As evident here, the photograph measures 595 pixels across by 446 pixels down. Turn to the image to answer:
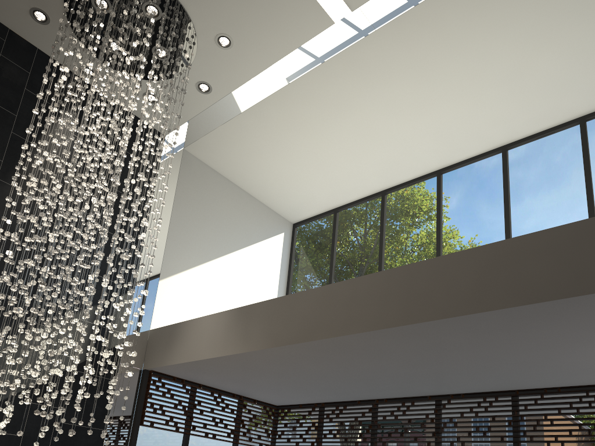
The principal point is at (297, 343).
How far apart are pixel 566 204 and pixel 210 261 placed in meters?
4.45

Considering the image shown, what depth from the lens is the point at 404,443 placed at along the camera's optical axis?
6.02 metres

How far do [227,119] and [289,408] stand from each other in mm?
3958

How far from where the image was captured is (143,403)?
5821 mm

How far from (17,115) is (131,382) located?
305 cm

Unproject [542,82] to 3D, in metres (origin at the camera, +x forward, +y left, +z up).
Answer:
(5.31, -2.60, 2.77)

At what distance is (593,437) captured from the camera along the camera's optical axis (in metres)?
4.76

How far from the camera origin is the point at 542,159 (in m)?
5.89

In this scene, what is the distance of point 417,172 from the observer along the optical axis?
6.92 meters

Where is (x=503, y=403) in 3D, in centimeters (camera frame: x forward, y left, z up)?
(539, -222, -65)

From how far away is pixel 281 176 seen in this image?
7277mm

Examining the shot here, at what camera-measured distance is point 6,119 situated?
16.8 ft

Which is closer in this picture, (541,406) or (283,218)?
(541,406)

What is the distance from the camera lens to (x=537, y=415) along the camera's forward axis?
5.06 m

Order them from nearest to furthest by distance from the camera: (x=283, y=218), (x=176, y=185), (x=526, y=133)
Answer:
(x=526, y=133)
(x=176, y=185)
(x=283, y=218)

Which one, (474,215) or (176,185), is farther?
(176,185)

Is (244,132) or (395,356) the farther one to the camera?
(244,132)

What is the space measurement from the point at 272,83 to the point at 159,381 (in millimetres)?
3659

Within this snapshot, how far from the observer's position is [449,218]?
256 inches

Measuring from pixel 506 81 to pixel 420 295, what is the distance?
322 centimetres

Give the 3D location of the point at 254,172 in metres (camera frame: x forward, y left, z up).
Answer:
(7.24, 0.62, 2.47)

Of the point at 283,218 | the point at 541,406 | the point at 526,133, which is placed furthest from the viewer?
the point at 283,218

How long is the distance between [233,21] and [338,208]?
3.37 metres
